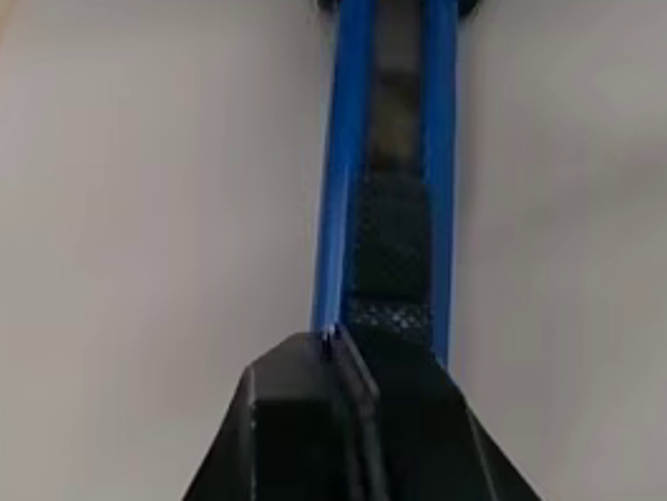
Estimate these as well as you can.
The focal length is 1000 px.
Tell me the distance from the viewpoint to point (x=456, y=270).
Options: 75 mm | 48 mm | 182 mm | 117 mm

117 mm

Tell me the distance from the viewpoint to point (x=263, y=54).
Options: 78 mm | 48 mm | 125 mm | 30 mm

125 mm

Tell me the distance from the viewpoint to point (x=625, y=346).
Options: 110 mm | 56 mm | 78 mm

110 mm

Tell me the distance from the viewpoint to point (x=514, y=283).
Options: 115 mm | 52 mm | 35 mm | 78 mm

115 mm

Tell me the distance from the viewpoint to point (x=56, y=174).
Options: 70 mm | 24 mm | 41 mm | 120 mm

120 mm

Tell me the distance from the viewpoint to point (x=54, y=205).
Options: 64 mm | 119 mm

119 mm

